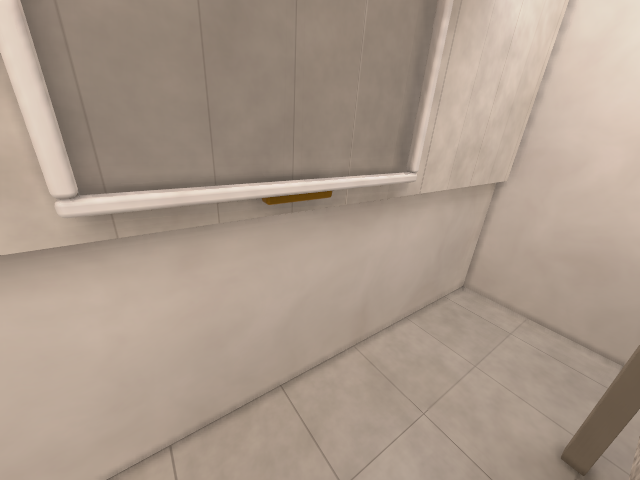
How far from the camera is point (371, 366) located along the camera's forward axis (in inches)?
52.93

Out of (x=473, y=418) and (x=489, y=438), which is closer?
(x=489, y=438)

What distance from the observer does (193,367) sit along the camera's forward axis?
906 millimetres

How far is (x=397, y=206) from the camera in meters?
1.243

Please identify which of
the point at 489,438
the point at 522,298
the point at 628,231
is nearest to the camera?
the point at 489,438

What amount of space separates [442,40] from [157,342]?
4.198 ft

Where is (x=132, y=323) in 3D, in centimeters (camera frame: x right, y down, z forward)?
(-52.1, 23.2, 73.6)

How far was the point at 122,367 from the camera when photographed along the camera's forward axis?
76.4cm

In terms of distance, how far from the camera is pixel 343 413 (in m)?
1.116

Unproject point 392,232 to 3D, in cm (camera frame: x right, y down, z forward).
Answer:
(35.4, -3.7, 129.5)

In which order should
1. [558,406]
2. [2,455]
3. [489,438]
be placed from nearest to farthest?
[2,455] → [489,438] → [558,406]

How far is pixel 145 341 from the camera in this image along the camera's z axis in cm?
77.6

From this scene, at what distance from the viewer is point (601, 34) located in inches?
51.01

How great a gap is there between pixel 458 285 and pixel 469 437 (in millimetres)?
1186

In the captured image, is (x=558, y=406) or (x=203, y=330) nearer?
(x=203, y=330)

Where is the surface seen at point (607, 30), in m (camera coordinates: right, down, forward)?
(1.386, -1.010, 1.278)

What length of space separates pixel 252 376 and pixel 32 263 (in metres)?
0.805

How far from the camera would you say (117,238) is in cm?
64.3

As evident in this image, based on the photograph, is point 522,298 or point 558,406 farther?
point 522,298

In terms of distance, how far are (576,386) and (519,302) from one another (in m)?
0.583

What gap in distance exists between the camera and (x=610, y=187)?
136.5 cm

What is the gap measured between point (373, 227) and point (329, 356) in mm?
706

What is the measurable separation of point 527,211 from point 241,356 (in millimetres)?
1847
